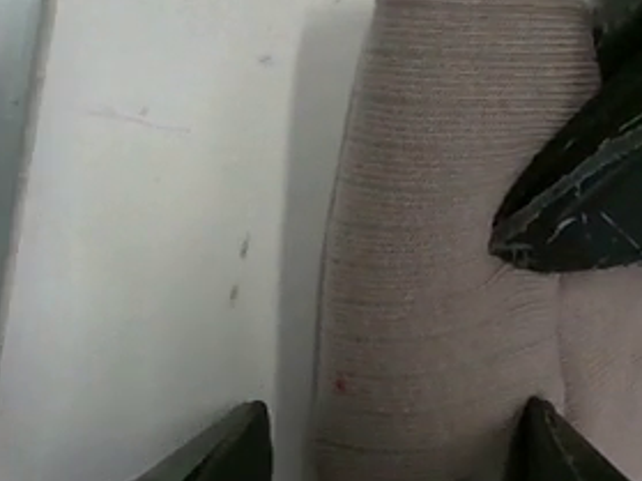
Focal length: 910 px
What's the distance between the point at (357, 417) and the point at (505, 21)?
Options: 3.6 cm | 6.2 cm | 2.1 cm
6.2 cm

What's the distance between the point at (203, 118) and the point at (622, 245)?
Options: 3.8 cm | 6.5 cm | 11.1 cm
6.5 cm

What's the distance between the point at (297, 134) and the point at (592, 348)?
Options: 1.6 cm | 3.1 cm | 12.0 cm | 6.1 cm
6.1 cm

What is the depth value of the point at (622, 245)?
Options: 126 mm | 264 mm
126 mm

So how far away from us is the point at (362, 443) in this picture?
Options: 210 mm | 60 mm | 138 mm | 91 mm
138 mm

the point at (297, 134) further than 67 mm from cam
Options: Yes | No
Yes

